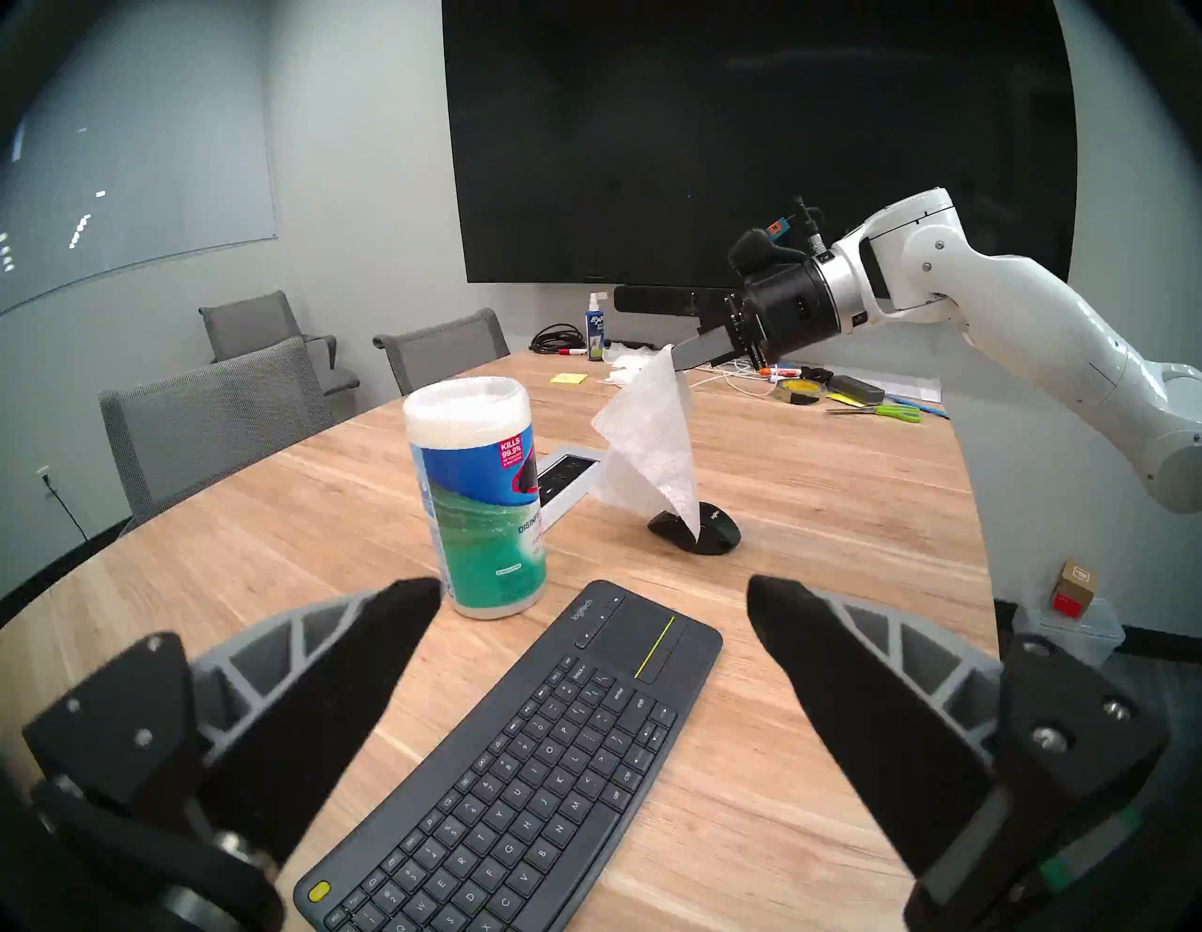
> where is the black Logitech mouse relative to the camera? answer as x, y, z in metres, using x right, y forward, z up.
(0.137, 0.506, -0.078)
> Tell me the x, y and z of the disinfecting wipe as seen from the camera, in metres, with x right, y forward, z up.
(-0.098, 0.347, 0.027)
